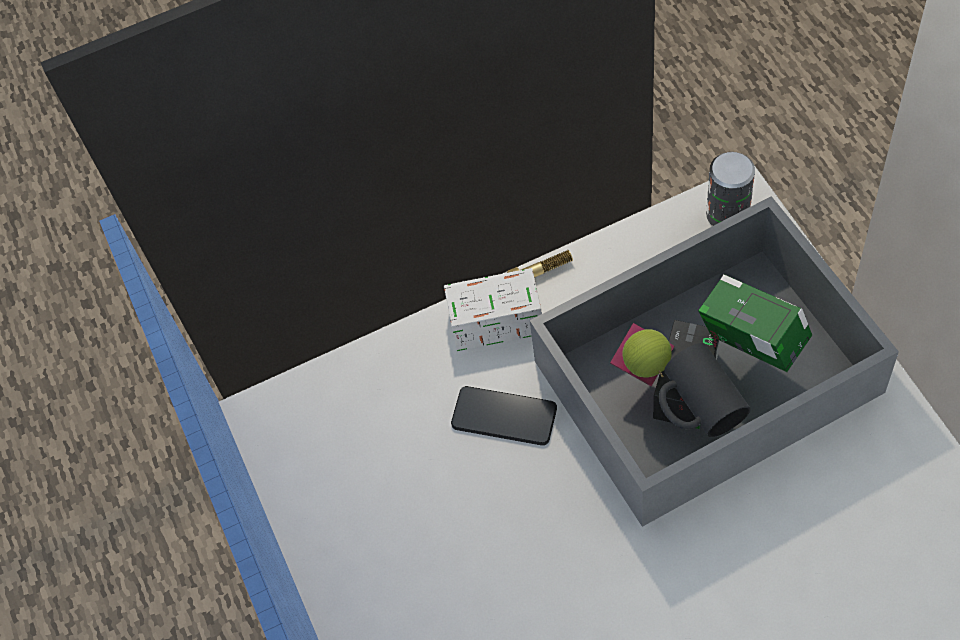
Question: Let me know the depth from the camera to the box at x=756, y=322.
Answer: I'd say 188 cm.

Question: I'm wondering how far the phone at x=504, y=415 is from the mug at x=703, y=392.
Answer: Estimated: 31 cm.

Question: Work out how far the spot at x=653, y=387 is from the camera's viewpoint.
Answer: 203 cm.

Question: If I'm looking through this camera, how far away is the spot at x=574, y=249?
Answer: It's 217 cm away.

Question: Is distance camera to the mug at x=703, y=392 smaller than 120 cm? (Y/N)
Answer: N

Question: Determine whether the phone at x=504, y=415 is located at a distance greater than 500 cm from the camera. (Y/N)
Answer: N

